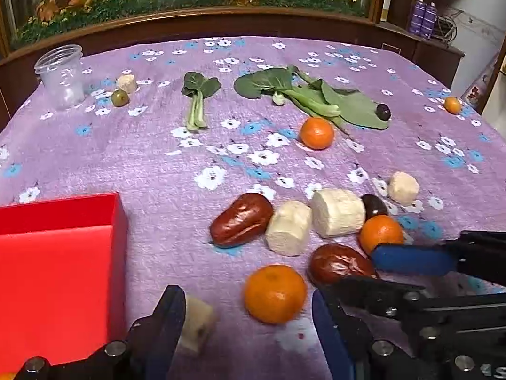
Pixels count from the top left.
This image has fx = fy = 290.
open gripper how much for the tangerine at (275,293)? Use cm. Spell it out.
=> four centimetres
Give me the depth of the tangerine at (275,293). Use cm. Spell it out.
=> fifteen centimetres
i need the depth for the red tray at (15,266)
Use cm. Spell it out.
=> seventeen centimetres
